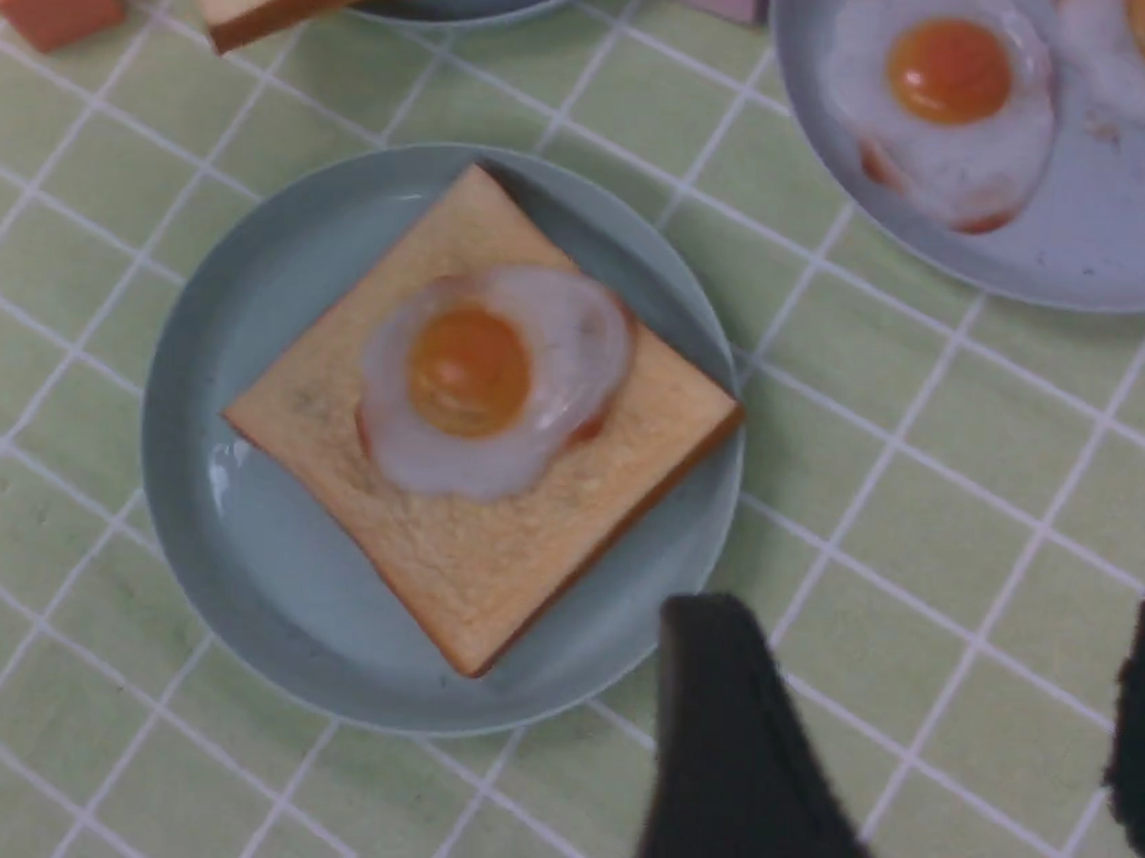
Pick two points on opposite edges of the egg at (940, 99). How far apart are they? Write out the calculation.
True size ≈ 7.4 cm
Edge pixels: (823, 66), (1053, 131)
Size in pixels = √((1053 - 823)² + (131 - 66)²) = 239 px
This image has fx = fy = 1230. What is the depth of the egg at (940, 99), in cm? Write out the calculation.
Distance from the camera = focal length · true size / size in pixels = 1230 · 7.4 / 239 = 38.1 cm
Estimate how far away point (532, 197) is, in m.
0.405
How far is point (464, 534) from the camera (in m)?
0.368
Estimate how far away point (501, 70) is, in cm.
42.8
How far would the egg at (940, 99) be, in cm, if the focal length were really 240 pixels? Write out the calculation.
Distance from the camera = focal length · true size / size in pixels = 240 · 7.4 / 239 = 7.4 cm
